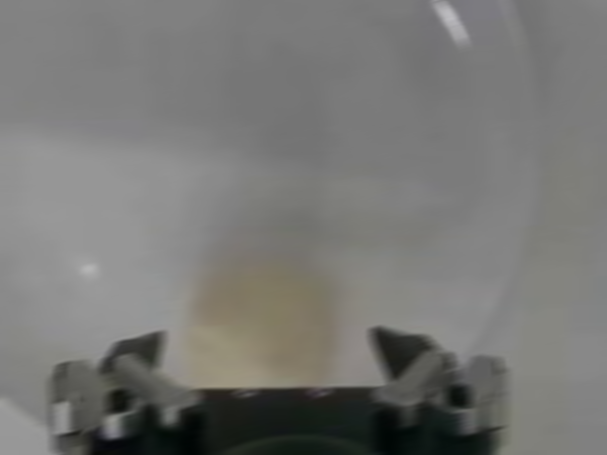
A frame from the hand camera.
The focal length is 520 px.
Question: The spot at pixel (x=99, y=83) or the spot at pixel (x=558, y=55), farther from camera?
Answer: the spot at pixel (x=558, y=55)

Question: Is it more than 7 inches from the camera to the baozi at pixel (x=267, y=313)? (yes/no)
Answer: yes

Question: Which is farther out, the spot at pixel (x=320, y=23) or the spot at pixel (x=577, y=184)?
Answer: the spot at pixel (x=577, y=184)

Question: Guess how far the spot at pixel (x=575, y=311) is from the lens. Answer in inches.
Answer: about 12.7 inches

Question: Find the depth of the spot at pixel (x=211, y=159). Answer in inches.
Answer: about 10.1 inches

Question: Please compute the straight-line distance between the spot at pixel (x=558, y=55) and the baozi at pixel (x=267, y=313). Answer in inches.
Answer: about 8.3 inches

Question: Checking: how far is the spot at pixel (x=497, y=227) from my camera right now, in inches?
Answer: about 11.5 inches

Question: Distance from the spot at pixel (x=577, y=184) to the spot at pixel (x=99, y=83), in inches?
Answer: about 10.4 inches

